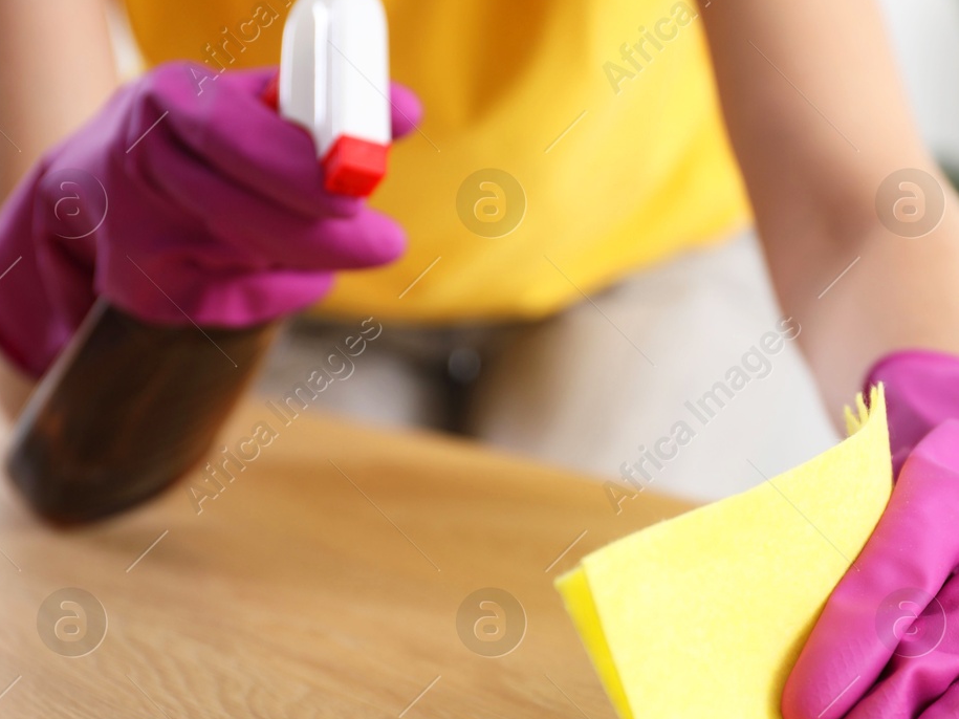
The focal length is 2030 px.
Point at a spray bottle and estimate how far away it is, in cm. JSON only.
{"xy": [194, 369], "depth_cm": 88.6}
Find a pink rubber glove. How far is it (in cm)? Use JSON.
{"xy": [175, 218], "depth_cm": 82.8}
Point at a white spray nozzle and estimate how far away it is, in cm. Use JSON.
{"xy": [340, 81], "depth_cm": 70.9}
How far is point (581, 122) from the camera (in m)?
1.090
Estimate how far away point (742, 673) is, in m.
0.651
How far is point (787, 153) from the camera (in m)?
0.880
